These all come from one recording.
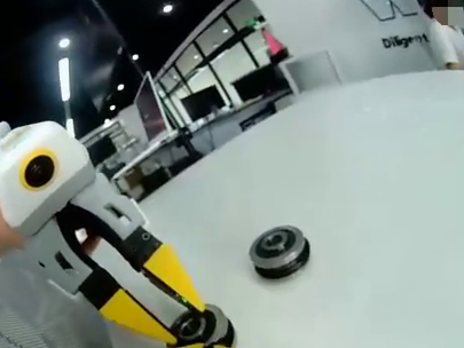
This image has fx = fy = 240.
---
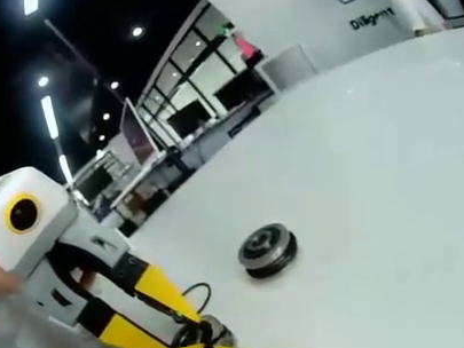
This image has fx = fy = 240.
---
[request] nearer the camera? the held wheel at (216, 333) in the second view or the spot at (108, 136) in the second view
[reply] held wheel at (216, 333) in the second view
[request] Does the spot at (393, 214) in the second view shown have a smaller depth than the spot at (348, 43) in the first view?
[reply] yes
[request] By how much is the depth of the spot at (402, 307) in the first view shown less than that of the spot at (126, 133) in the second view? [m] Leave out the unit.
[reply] 0.88
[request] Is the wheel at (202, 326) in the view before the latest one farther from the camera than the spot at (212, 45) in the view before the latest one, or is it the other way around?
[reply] spot at (212, 45) in the view before the latest one
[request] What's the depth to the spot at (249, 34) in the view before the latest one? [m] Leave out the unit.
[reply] 2.97
